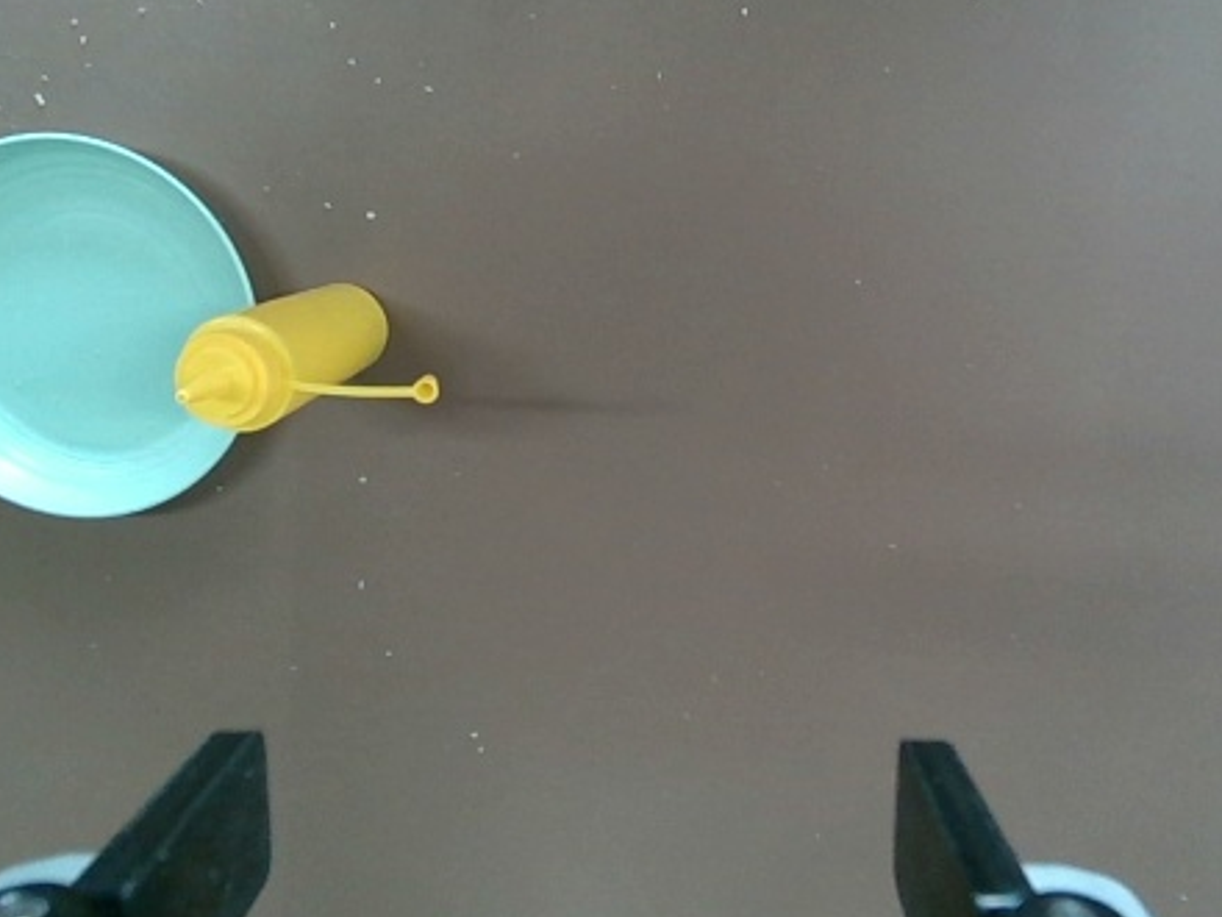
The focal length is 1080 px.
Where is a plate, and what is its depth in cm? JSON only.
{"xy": [54, 268], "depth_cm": 56.0}
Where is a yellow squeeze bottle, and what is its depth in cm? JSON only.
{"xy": [256, 365], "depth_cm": 42.1}
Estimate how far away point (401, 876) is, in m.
0.629
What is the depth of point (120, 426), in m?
0.575
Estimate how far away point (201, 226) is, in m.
0.540
